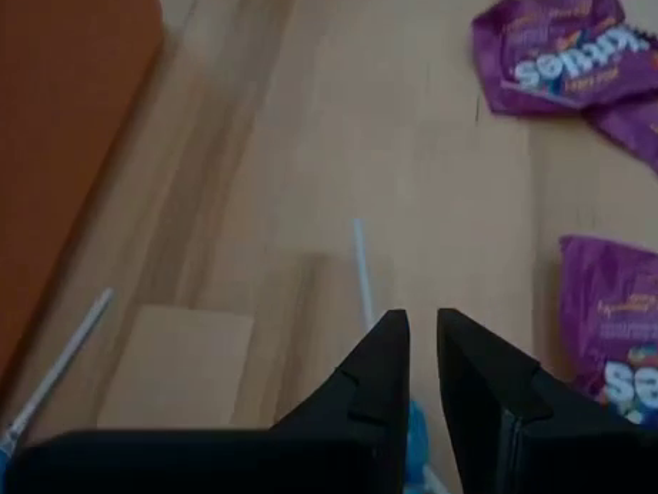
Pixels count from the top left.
Prompt: Figure out whether the point at x=291, y=344 or the point at x=528, y=46 is nearer the camera. Tell me briefly.
Response: The point at x=291, y=344, by the look of it.

Prompt: How far from the camera would you say the point at x=110, y=50 is in centimeters? Tell me briefly.
Response: It's about 18.0 centimetres away.

Prompt: For this image, determine the depth of the lollipop stick at x=363, y=269. Report lengths in centimeters. Tell me briefly.
Response: It's about 16.1 centimetres away.

Prompt: Kindly provide the distance between the lollipop stick at x=363, y=269 and the point at x=110, y=50. Report lengths in centimeters. Tell me briefly.
Response: ~12.4 centimetres

Prompt: Please report the distance between the lens and the point at x=623, y=86. Report lengths in centimeters. Tell me briefly.
Response: Around 16.7 centimetres.

Prompt: Check whether the distance from the camera to the point at x=515, y=226 exceeds 32 centimetres. Return a boolean.
Response: false

Prompt: distance the point at x=503, y=380 and the point at x=623, y=86
Report lengths in centimeters. Tell me briefly.
Response: Looks like 15.6 centimetres.

Prompt: Guess how far the point at x=34, y=174 is from the lens. Report lengths in centimeters. Tell me briefly.
Response: That's 15.3 centimetres.

